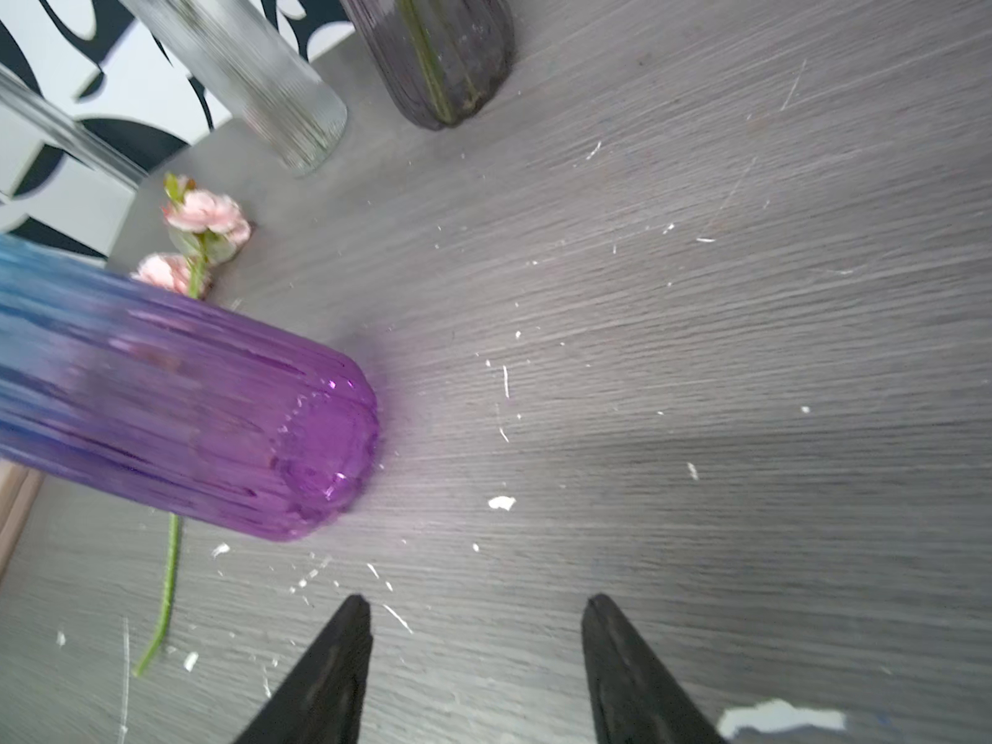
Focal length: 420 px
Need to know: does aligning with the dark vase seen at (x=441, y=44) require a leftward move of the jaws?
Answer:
yes
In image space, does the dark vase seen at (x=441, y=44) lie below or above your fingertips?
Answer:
above
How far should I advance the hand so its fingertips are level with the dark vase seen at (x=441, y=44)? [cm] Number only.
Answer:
25.0
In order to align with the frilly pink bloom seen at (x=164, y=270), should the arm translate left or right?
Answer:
left
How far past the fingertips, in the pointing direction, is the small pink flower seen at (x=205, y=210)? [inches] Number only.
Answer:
13.9
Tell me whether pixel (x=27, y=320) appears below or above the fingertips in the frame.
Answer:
above
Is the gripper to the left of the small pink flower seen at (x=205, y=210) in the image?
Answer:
no
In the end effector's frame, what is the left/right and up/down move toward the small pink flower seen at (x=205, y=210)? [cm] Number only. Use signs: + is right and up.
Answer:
(-25.9, 4.2)
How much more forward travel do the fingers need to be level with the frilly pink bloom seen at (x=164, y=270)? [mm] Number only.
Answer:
333
